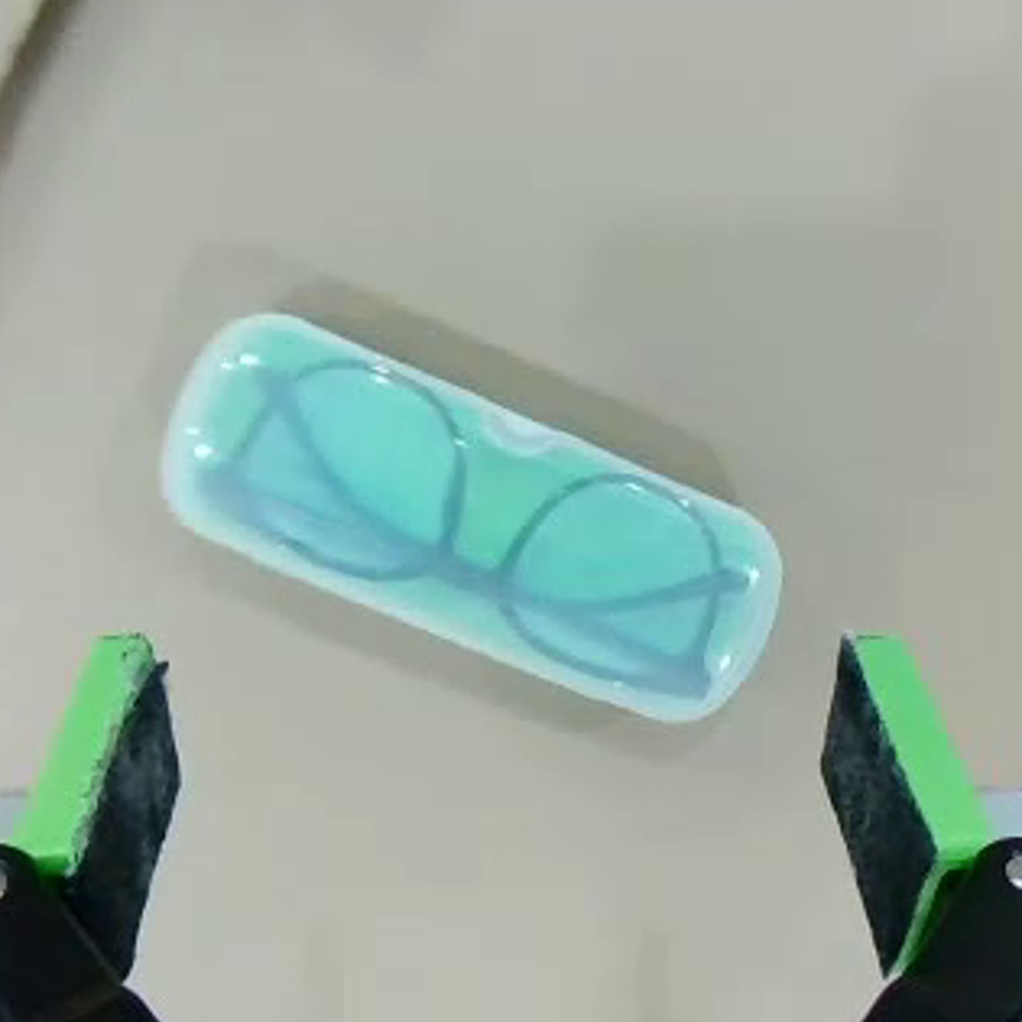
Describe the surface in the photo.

It is a plain, light greyish-beige surface.

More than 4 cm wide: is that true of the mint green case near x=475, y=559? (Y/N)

Y

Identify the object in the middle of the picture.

It is a translucent mint green case with a pair of glasses in it.

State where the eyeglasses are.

Inside the translucent case

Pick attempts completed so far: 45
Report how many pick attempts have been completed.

45 pick attempts

